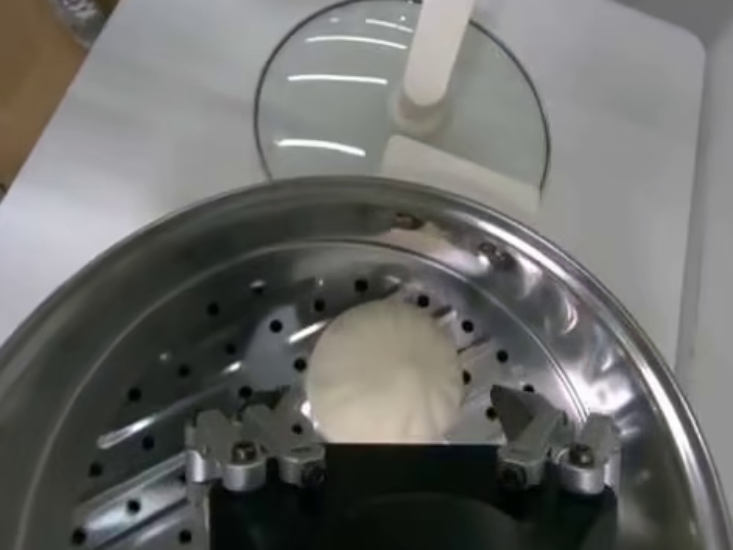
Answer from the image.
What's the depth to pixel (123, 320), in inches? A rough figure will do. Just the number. 9
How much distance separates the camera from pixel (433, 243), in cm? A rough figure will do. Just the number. 25
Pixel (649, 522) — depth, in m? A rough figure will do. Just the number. 0.21
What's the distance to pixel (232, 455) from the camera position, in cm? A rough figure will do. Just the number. 15
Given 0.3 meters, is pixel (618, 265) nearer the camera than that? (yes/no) no
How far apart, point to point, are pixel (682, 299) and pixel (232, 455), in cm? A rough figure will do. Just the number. 47
